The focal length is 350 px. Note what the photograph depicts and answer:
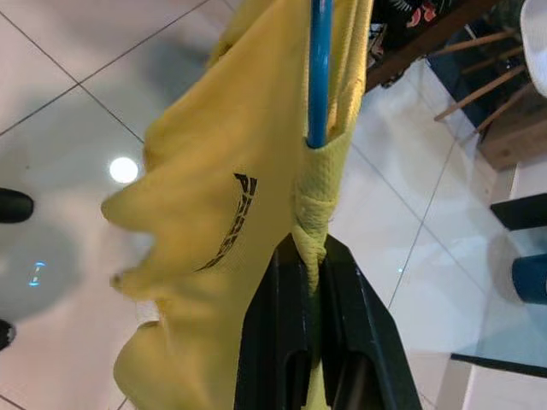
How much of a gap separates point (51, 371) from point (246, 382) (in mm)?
738

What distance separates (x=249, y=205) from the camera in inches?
5.91

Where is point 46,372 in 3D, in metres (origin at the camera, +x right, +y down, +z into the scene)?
(-0.411, 0.313, 0.616)

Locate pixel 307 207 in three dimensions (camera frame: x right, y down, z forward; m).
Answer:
(0.007, 0.002, 0.077)

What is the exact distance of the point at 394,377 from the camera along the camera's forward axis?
0.209 ft

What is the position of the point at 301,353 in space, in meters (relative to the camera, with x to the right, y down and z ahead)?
(0.005, 0.029, 0.065)

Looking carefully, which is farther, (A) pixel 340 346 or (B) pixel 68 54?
(B) pixel 68 54

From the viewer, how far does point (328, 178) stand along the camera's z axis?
0.073 m

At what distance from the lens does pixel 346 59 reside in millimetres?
74

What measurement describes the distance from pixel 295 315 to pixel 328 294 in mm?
11

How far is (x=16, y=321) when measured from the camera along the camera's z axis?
0.618 metres

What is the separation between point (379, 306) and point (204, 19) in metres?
1.066

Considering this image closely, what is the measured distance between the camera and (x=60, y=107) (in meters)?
0.752

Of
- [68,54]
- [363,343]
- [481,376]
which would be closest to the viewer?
[363,343]

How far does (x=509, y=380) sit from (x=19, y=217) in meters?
1.270

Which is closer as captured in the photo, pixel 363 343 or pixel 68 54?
pixel 363 343

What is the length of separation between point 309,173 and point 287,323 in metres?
0.031

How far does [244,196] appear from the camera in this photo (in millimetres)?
156

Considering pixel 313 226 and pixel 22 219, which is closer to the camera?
pixel 313 226

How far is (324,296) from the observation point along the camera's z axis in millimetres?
79

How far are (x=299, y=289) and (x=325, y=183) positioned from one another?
2.3 centimetres

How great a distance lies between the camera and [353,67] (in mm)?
74

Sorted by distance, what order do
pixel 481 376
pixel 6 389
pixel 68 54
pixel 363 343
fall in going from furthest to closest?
1. pixel 481 376
2. pixel 68 54
3. pixel 6 389
4. pixel 363 343
